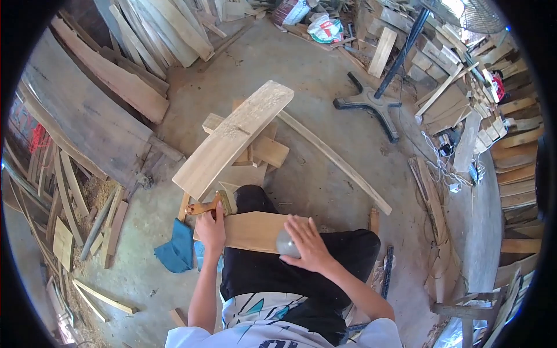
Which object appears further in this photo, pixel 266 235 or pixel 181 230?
pixel 181 230

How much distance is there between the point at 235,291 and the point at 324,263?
262 millimetres

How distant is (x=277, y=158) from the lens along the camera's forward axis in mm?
613

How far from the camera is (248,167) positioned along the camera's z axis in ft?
2.220

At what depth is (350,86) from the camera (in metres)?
1.056

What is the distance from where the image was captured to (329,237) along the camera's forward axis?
62.1 cm

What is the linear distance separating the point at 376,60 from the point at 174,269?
187.0cm

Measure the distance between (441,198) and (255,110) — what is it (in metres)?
1.307

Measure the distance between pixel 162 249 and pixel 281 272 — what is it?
0.556 metres

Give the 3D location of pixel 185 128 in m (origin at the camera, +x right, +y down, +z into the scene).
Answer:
(-0.492, -0.264, 0.856)

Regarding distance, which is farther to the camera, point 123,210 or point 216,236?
point 123,210

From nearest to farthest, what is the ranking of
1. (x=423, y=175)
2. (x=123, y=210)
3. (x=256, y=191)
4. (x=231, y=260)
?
(x=231, y=260), (x=256, y=191), (x=123, y=210), (x=423, y=175)

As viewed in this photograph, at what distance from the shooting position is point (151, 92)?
74.2cm

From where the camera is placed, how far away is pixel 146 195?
0.715 metres

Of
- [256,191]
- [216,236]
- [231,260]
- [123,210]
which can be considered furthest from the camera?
[123,210]

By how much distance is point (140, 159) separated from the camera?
0.733 m

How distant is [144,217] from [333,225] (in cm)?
88.5

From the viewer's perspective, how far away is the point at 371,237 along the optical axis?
58.6 cm

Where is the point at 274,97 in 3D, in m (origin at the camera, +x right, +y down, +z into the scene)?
(-0.007, -0.295, 0.619)

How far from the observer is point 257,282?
1.431ft

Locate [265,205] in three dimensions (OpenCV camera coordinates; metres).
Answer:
(-0.036, 0.086, 0.552)

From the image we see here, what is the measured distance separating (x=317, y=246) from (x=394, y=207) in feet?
1.981

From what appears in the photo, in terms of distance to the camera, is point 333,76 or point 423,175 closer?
point 423,175
